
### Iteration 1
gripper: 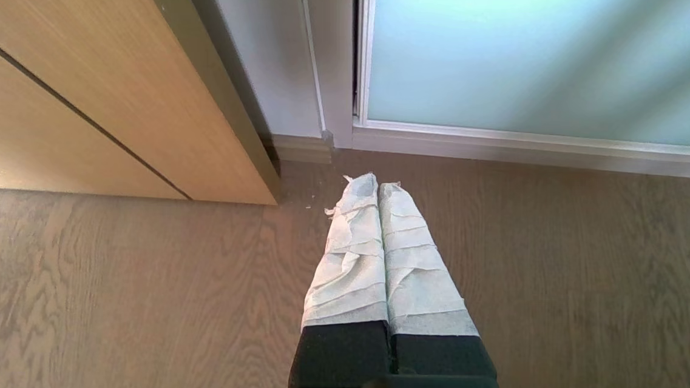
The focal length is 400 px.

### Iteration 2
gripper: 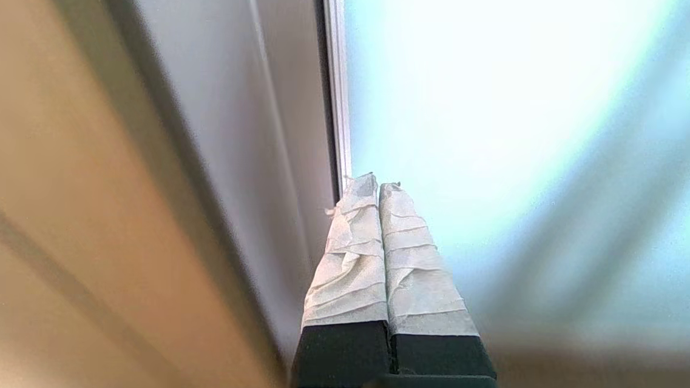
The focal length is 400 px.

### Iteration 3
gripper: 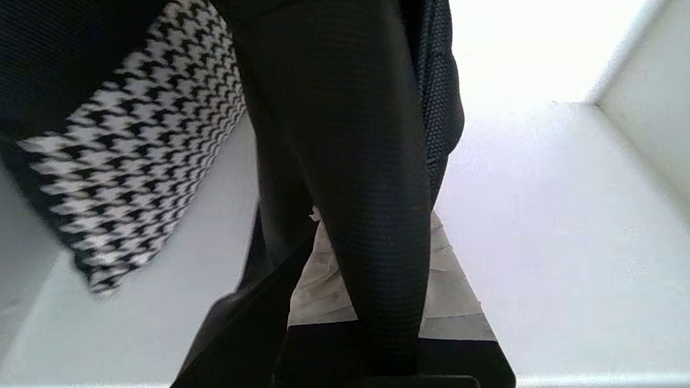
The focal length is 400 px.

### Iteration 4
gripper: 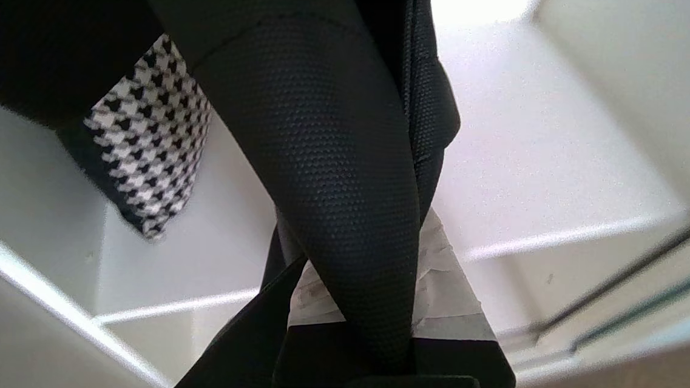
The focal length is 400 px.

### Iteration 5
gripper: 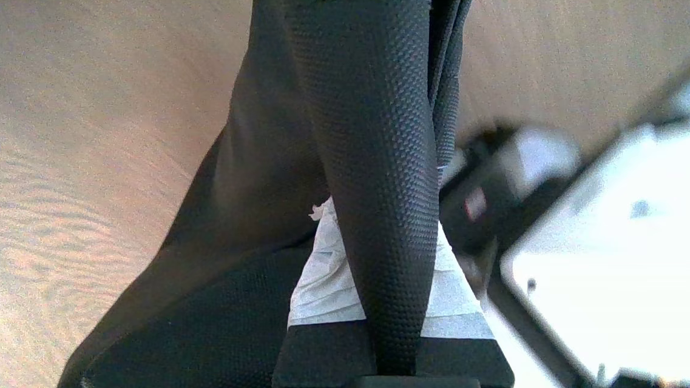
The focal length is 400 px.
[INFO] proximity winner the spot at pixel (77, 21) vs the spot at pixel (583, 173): the spot at pixel (583, 173)
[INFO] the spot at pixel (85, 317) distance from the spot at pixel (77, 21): 40 centimeters
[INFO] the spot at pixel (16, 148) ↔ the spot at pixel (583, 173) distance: 65 centimeters
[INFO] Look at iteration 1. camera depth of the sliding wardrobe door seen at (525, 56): 48 centimeters
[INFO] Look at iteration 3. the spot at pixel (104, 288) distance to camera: 35 centimeters
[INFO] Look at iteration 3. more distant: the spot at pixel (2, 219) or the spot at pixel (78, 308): the spot at pixel (78, 308)
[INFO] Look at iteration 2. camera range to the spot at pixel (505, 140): 43 centimeters
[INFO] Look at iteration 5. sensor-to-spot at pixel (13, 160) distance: 47 centimeters
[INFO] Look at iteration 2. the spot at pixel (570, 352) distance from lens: 79 centimeters
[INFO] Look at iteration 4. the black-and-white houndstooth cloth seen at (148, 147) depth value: 39 centimeters
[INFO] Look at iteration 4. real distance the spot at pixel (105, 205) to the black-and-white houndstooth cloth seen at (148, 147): 9 centimeters
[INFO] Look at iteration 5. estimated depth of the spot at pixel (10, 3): 44 centimeters
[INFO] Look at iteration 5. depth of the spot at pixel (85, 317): 55 centimeters
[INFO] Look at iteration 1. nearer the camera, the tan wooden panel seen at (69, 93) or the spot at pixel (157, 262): the tan wooden panel seen at (69, 93)
